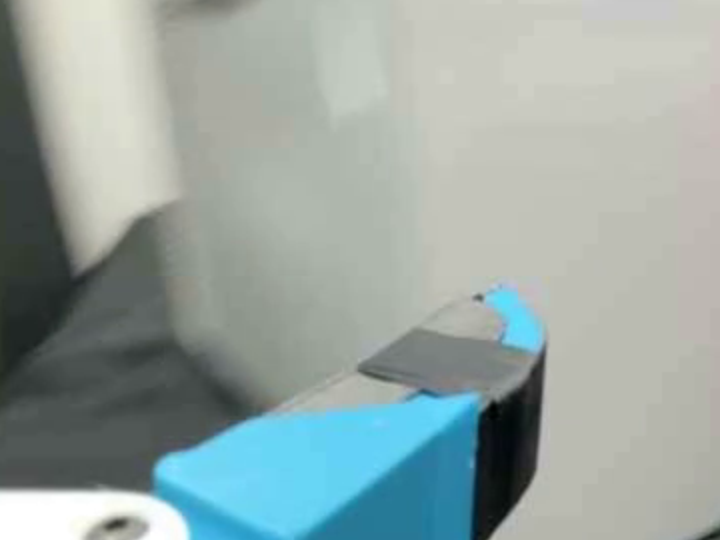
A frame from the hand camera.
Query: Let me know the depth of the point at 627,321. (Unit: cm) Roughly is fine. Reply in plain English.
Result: Along the camera's viewing axis, the point at 627,321 is 35 cm out.
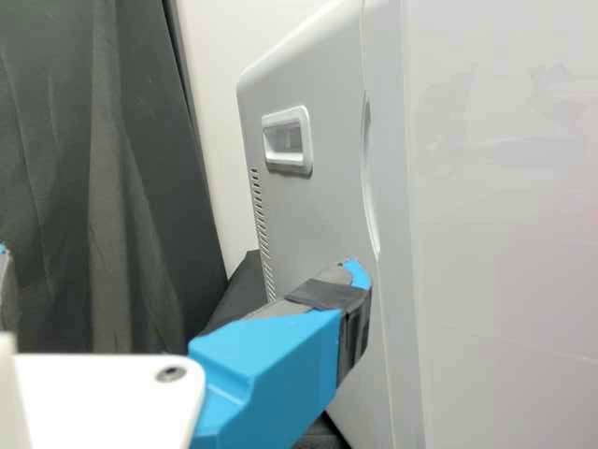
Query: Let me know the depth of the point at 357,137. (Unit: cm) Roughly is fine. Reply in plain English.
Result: Along the camera's viewing axis, the point at 357,137 is 23 cm out.
